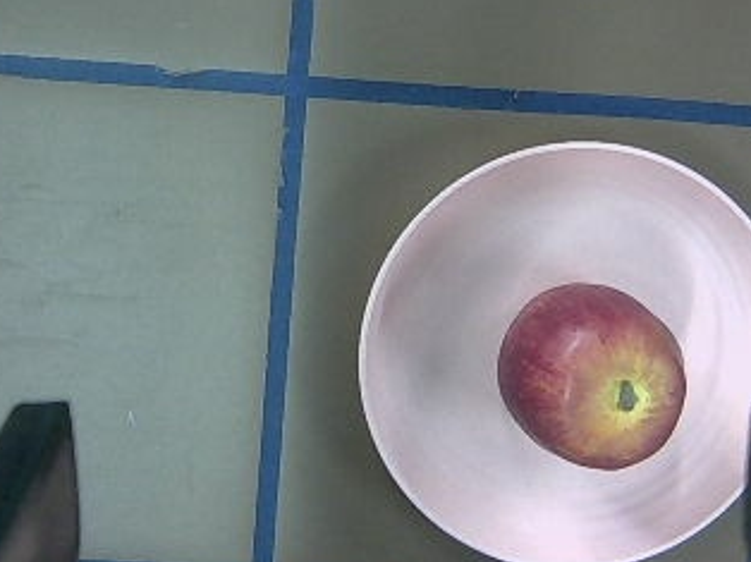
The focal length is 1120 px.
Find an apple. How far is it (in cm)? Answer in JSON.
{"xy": [589, 381], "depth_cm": 45.1}
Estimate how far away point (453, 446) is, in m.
0.521
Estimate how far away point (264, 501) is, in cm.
53.1
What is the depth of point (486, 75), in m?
0.512
